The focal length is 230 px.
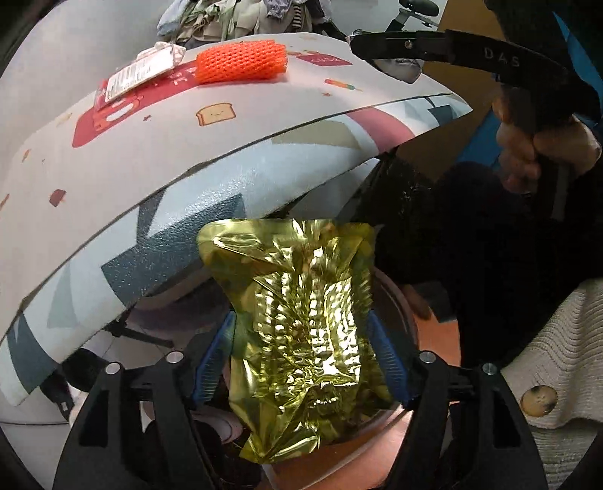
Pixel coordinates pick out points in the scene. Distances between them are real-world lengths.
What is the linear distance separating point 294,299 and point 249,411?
59mm

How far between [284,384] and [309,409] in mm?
17

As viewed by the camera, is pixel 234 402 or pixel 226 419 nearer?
pixel 234 402

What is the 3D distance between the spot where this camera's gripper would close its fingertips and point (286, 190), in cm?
9.5

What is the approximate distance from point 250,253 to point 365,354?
7.4cm

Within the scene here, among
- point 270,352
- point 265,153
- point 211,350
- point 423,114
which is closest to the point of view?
point 211,350

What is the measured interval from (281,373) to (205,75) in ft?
1.11

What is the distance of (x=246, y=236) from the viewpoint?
11.2 centimetres

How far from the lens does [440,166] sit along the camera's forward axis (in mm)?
852

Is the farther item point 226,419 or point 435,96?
point 226,419

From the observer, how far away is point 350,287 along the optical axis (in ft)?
0.38

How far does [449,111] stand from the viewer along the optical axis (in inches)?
12.44

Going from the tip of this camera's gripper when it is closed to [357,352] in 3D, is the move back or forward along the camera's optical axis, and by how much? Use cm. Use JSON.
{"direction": "back", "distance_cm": 2.9}

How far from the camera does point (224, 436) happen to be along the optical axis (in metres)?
0.37

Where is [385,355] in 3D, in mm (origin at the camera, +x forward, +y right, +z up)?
(83, 35, -43)

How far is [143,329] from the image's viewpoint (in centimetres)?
41.8

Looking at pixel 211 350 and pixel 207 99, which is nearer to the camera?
pixel 211 350

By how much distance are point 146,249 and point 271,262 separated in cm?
9.5

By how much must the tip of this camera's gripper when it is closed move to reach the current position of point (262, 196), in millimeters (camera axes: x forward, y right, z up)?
(38, -27, 75)

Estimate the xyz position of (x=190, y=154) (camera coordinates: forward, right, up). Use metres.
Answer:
(0.171, -0.094, 0.082)

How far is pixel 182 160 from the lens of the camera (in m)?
0.17

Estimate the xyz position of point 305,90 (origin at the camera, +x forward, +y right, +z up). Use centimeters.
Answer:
(24.5, 0.7, 20.5)

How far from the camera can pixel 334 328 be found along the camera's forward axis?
107 mm

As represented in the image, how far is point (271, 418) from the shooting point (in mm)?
85

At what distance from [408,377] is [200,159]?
198mm

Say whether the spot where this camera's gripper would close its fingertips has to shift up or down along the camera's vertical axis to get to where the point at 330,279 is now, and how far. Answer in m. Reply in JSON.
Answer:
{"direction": "up", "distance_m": 0.020}

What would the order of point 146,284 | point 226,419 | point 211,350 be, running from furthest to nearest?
point 226,419 > point 146,284 > point 211,350
